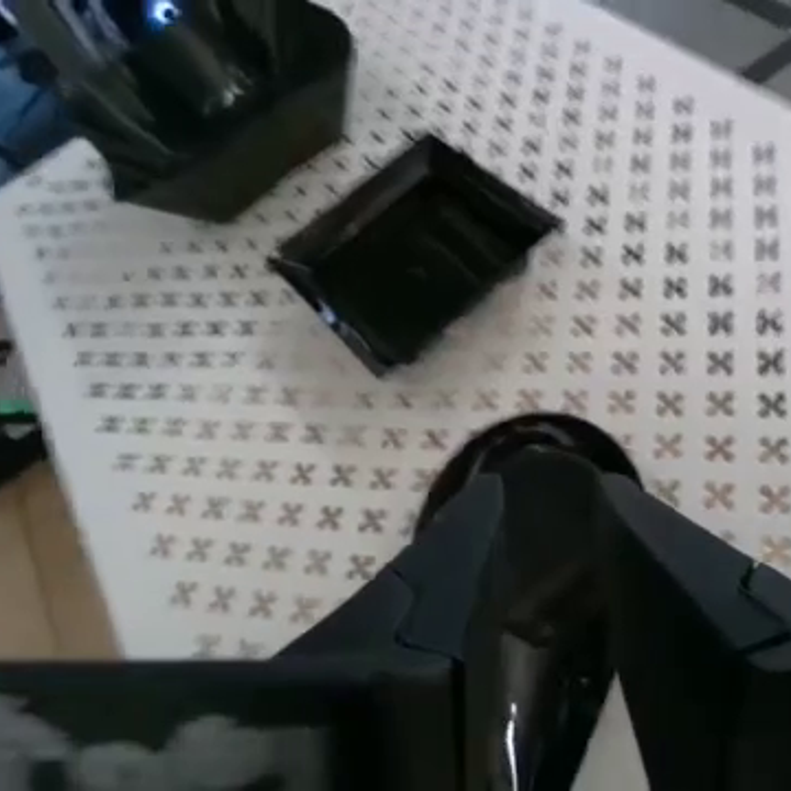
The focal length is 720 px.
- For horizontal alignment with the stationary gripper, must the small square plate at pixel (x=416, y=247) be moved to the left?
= Nope.
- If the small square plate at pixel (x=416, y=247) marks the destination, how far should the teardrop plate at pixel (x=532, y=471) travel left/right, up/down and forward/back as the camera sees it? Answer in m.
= left 0.030, up 0.057 and forward 0.050
